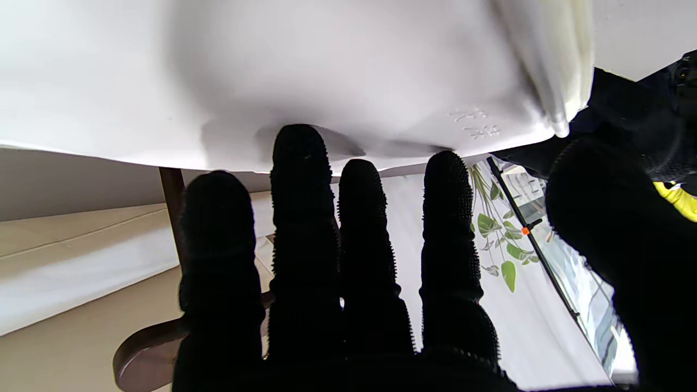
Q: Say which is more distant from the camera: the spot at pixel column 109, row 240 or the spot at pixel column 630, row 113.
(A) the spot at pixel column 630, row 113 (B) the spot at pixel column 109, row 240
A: B
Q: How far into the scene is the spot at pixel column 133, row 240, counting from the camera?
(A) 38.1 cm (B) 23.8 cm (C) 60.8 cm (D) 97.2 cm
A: A
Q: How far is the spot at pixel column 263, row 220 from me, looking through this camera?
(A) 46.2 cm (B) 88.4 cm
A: A
